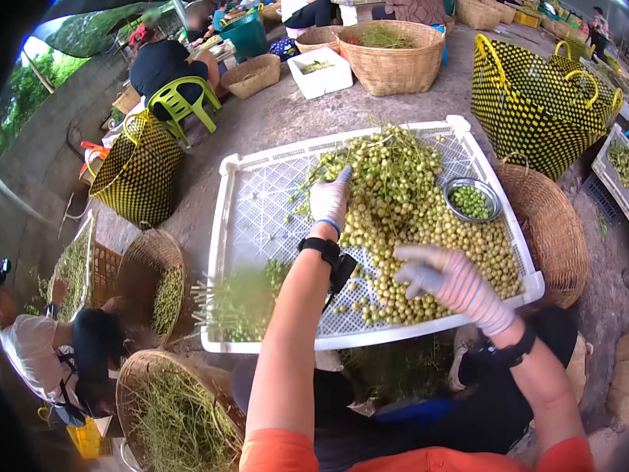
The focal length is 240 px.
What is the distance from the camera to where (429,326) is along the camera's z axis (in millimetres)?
428

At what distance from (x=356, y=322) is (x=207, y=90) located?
180.9 cm

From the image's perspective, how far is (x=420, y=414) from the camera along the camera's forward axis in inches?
18.16

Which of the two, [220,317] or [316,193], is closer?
[316,193]

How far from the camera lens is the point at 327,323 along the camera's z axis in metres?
0.51

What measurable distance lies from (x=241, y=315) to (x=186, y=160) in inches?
50.98

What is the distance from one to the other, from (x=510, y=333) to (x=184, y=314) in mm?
864

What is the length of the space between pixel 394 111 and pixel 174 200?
1.37 metres

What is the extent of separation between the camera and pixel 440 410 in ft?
1.48

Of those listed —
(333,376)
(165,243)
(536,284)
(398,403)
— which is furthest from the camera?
(165,243)

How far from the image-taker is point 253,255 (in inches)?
24.86

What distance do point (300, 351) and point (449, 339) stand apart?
62.3 cm

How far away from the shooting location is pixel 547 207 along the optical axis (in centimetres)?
63.6

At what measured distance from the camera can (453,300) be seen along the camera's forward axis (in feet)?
0.78

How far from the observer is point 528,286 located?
1.247 ft

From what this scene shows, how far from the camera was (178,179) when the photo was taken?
4.267ft

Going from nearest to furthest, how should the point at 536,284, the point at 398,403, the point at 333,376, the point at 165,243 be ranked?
the point at 536,284 → the point at 398,403 → the point at 333,376 → the point at 165,243

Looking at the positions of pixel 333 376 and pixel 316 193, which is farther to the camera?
pixel 333 376

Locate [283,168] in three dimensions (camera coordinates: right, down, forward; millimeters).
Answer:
(-102, -212, 746)

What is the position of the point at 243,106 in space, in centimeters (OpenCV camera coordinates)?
(-59.6, -103.2, 169.6)

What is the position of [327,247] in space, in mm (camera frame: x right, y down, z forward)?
(19, 17, 364)

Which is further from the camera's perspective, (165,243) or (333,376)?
(165,243)

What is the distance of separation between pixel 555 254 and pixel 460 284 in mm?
855
